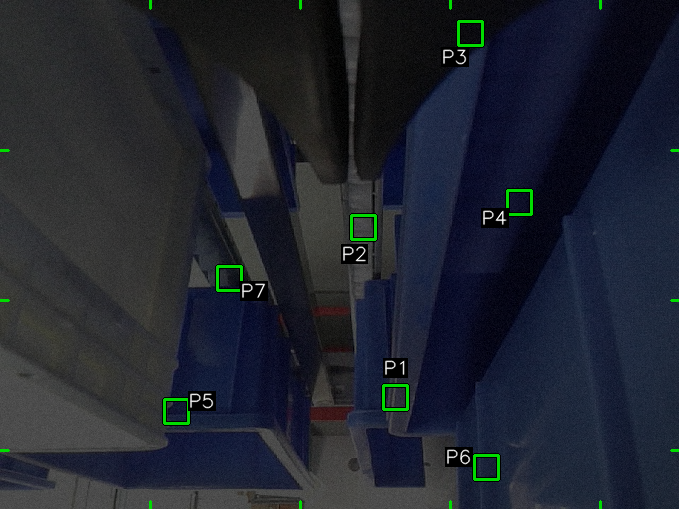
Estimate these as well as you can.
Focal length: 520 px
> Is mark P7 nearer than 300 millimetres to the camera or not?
no
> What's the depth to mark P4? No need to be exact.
455 millimetres
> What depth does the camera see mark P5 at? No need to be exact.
531 millimetres
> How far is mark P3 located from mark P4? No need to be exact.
412 millimetres
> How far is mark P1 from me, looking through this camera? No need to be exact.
392 millimetres
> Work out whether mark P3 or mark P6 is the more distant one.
mark P6
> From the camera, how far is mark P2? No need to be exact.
521 millimetres
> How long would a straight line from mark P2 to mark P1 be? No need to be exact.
191 millimetres
